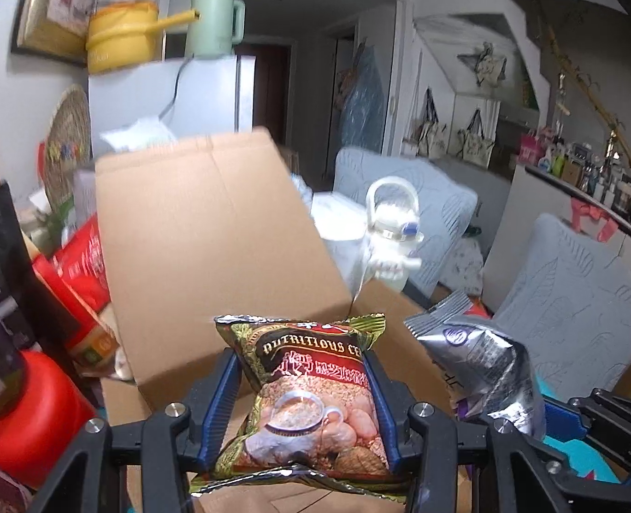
larger camera distance point (290, 185) or point (316, 79) = point (316, 79)
range point (501, 107) to point (316, 79) (centimetres) = 197
point (476, 176) depth from viewpoint (centimetres) = 185
farther of point (378, 397) and point (507, 284) = point (507, 284)
point-to-point distance point (378, 397)–point (476, 176) (centimetres) = 225
point (501, 107) camera depth (centimetres) = 190
point (253, 453) → point (507, 284) length (centimetres) = 178
point (253, 453) range from camera (centimetres) = 6
